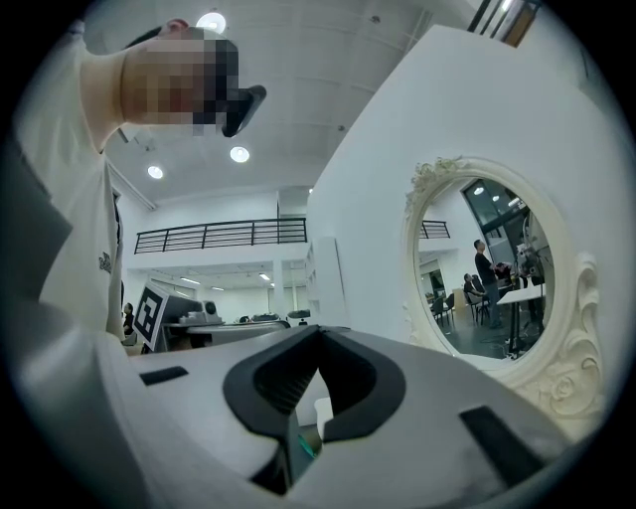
At what distance from the camera does the surface at (286, 202) appear, in cm?
466 centimetres.

How far does the surface at (288, 240) lie from the point of view of this shot, in cm?
402 centimetres.

How far off is the surface at (280, 203) from whoever took this picture, in cm?
463 centimetres.

